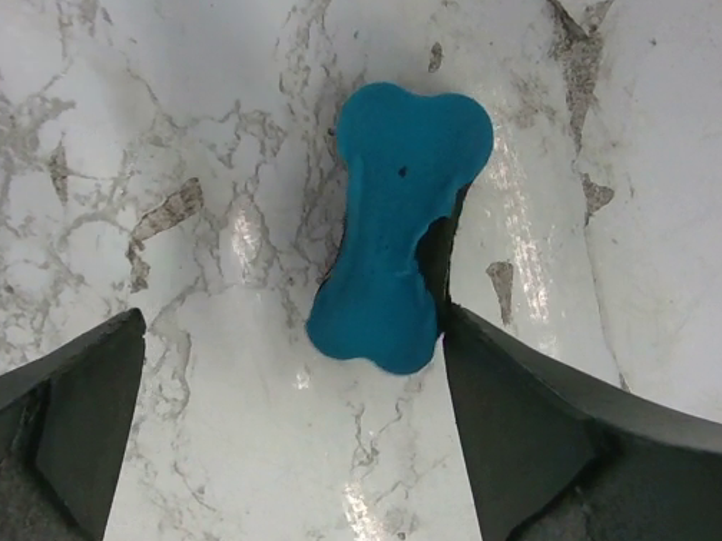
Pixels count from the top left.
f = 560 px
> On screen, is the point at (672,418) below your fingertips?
Yes.
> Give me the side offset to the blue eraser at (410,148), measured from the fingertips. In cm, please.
Just about 2.9 cm to the right.
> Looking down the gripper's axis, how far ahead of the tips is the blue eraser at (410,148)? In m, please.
About 0.025 m.
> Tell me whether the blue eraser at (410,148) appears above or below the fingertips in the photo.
In the photo, the blue eraser at (410,148) is above the fingertips.
